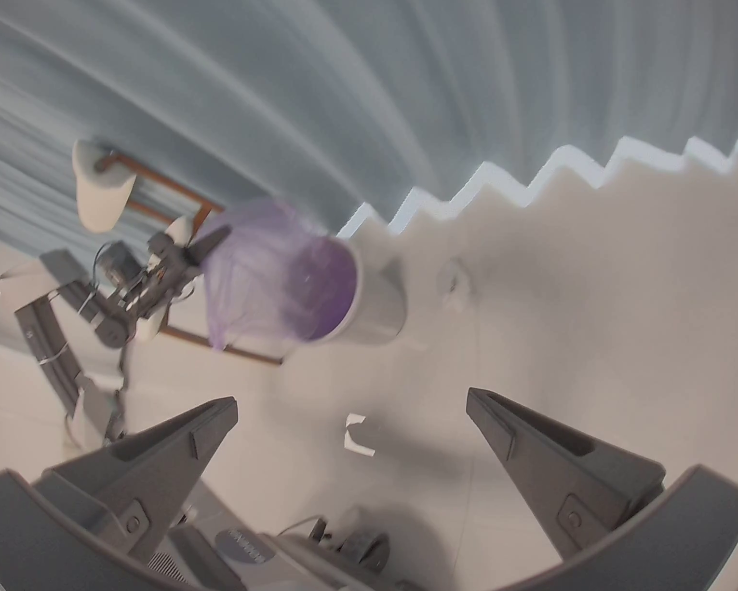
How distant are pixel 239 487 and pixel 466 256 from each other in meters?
1.103

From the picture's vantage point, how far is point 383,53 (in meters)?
0.274

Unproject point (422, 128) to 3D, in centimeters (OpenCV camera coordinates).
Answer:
(10.1, -30.5, 39.8)

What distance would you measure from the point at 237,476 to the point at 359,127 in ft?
3.898

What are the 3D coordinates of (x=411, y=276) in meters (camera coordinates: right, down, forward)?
(0.111, -0.048, 0.643)

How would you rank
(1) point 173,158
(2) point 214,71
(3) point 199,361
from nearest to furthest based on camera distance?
(2) point 214,71, (1) point 173,158, (3) point 199,361

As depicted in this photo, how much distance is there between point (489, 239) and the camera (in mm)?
556

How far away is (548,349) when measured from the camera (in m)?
0.429

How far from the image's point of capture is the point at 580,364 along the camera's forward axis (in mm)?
386

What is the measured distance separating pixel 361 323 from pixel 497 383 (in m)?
0.303

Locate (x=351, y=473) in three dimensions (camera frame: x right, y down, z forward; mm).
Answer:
(-39, 442, 552)

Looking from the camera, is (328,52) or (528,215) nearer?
(328,52)

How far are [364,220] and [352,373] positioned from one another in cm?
47.3

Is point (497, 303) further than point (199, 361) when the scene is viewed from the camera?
No

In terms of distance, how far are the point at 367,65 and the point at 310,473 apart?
91.1 centimetres

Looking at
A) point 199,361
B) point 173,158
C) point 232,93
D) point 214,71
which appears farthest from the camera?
point 199,361

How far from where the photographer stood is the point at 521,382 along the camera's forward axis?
44.0cm

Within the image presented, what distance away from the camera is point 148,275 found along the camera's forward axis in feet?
0.975

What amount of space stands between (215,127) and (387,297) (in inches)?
20.76

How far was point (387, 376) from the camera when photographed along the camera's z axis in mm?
589

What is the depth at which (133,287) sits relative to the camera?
0.946 ft

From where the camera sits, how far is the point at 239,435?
820 mm

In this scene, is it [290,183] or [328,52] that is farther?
[290,183]
